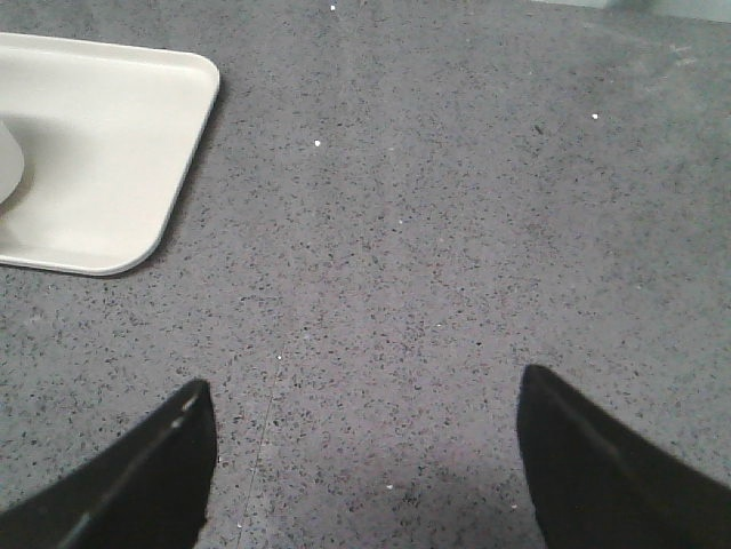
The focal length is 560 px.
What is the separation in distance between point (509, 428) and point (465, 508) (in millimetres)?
51

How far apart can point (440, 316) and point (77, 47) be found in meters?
0.382

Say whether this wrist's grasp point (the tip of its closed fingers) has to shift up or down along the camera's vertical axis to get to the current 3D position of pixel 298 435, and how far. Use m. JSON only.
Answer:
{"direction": "down", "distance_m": 0.064}

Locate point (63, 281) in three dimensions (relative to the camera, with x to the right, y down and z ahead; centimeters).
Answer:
(-18.9, 1.3, 35.9)

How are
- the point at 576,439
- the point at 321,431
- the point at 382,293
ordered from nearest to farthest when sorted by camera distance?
the point at 576,439
the point at 321,431
the point at 382,293

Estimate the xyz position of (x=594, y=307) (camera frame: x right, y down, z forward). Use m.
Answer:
(0.151, 0.030, 0.366)

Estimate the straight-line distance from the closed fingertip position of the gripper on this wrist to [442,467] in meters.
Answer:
0.209

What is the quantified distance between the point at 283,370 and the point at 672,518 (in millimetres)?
282

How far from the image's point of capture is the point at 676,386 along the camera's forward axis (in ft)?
1.108

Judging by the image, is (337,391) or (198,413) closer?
(198,413)

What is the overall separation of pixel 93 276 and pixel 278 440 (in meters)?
0.163

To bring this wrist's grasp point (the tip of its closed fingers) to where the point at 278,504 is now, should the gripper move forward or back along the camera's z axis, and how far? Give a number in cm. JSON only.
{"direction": "forward", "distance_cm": 17.4}

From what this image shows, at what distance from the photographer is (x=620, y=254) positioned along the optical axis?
39.1cm

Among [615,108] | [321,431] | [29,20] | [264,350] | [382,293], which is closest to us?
[321,431]

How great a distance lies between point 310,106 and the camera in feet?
1.515

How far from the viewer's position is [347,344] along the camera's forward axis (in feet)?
1.125

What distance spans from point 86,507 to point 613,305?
35.7 cm

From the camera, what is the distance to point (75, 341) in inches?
13.27

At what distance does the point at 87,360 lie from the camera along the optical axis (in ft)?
1.084

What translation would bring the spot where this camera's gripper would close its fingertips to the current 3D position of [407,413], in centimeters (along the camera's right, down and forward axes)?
(2.3, 5.5, 20.4)

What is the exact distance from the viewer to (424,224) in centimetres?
39.8

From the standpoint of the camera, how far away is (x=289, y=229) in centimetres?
39.1

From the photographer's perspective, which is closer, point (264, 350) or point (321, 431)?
point (321, 431)

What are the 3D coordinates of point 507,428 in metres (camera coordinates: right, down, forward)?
(0.082, 0.094, 0.319)

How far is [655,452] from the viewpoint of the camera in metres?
0.081

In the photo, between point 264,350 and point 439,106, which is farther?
point 439,106
